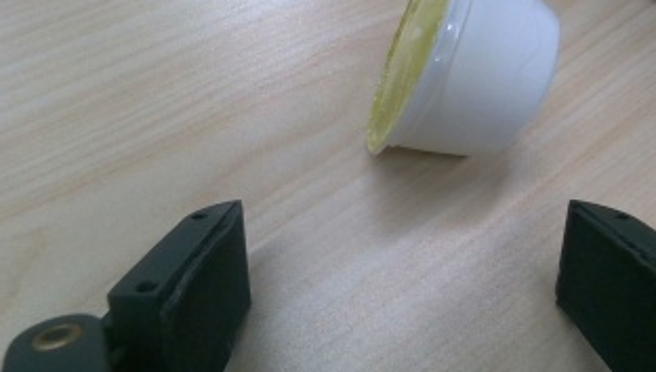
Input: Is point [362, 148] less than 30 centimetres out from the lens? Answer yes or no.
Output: yes
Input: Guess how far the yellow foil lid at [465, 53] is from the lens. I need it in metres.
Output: Maybe 0.090 metres.
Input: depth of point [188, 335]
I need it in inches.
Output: It's roughly 2.7 inches from the lens.
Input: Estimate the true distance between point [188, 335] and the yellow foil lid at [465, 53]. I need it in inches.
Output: roughly 2.8 inches
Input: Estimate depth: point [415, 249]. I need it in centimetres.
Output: Roughly 11.2 centimetres from the viewpoint.
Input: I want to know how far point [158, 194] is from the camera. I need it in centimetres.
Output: About 12.4 centimetres.
